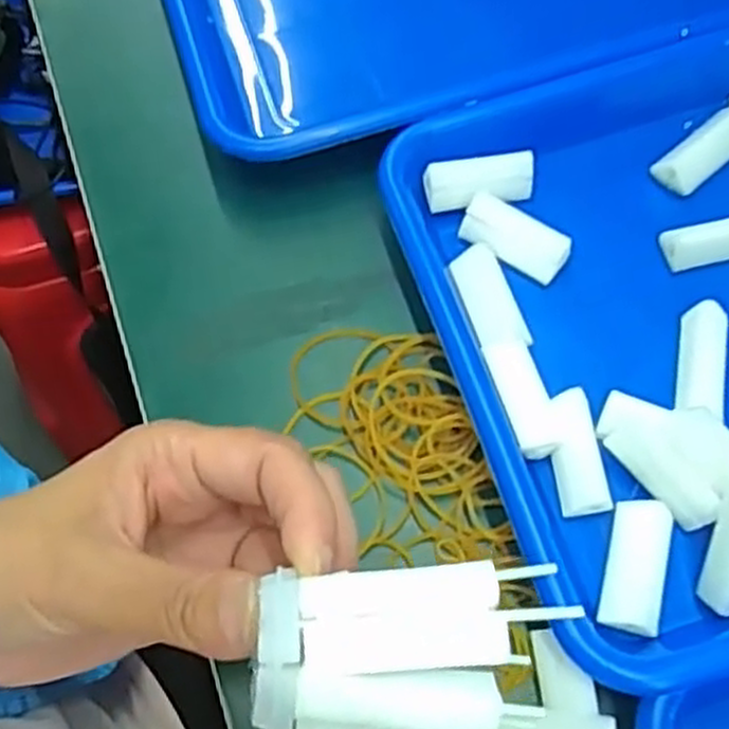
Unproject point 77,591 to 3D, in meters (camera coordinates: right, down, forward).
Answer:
(-0.072, 0.057, 0.204)

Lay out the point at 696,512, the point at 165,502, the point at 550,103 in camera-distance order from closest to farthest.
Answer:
the point at 165,502 < the point at 696,512 < the point at 550,103

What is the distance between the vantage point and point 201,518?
0.235m

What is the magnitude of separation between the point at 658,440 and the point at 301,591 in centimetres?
16.8

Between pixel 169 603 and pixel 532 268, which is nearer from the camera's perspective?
pixel 169 603

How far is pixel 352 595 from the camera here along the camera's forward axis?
0.187 m

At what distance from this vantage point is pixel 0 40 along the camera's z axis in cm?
75.3

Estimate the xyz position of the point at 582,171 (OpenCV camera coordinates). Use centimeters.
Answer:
(9.7, -8.5, 37.8)

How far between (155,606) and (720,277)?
0.267 metres

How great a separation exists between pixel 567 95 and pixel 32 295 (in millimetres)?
540

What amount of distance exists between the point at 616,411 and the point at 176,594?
0.182 m

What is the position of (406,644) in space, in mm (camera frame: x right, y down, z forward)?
(9, 63, 181)

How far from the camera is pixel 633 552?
0.955ft

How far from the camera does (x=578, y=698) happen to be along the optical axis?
0.884 feet

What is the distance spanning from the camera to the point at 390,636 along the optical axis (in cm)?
18.2

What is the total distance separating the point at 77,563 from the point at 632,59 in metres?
0.315

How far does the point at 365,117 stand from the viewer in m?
0.368

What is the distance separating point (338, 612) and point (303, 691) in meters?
0.019

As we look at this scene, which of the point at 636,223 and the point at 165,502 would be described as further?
the point at 636,223

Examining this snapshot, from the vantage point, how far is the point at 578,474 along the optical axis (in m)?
0.306

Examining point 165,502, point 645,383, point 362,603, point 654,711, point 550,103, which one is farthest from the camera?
point 550,103

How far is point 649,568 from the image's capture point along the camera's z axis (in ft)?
0.940

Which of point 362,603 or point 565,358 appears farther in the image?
point 565,358
